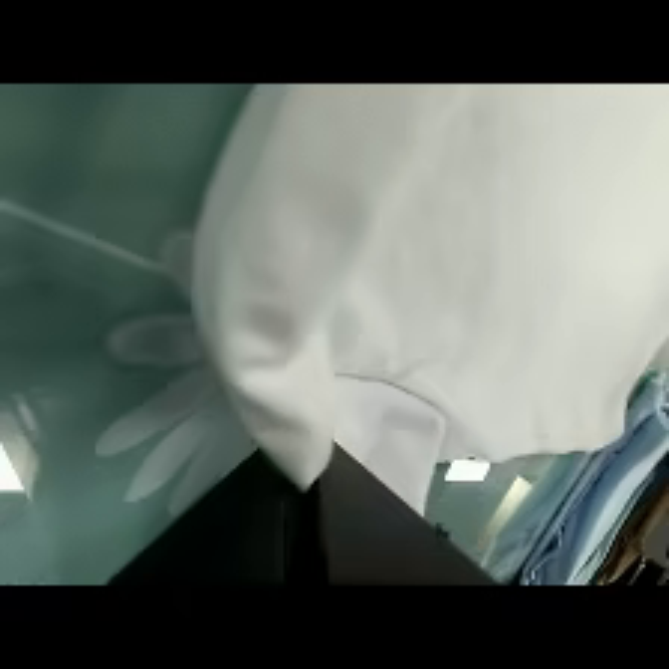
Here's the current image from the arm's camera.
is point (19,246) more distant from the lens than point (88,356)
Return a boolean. false
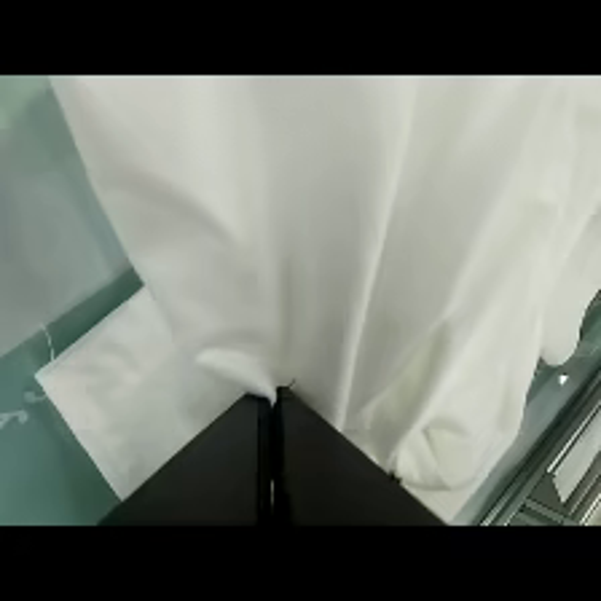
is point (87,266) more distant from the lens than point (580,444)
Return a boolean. false
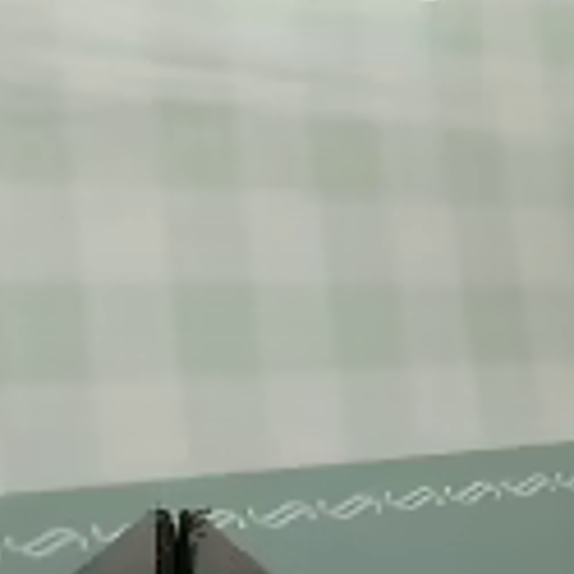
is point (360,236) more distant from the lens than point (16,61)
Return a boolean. true
